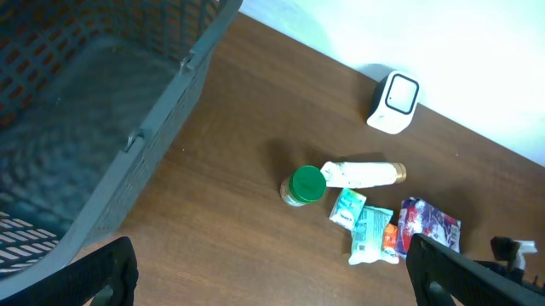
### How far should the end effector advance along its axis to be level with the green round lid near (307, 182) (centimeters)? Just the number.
35.9

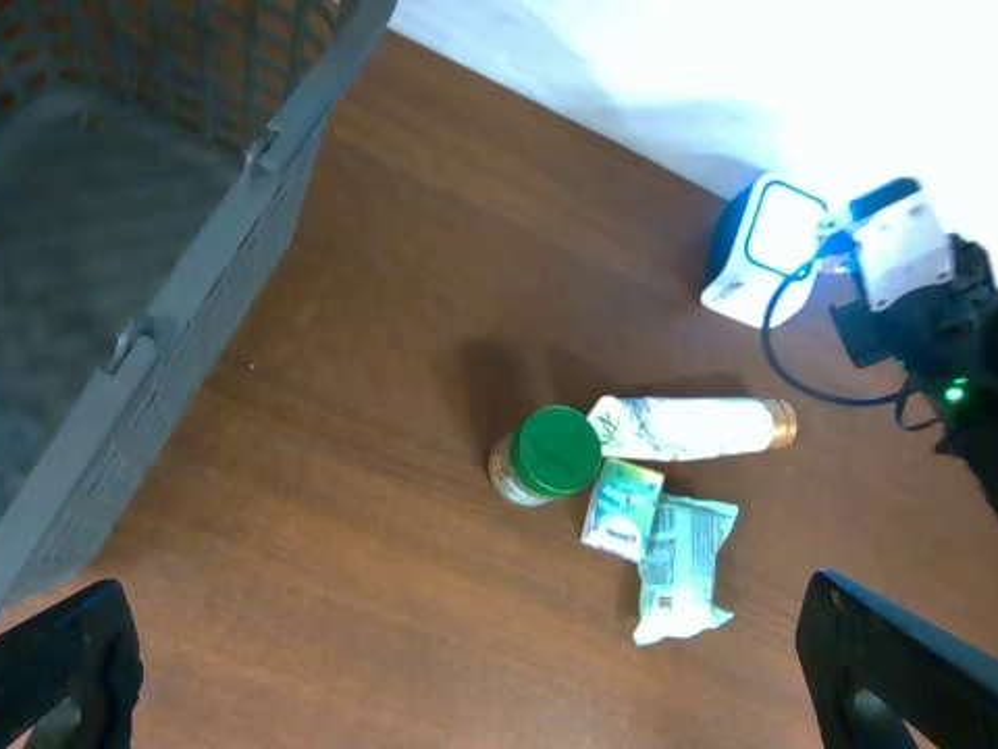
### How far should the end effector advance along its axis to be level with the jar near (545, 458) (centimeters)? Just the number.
35.2

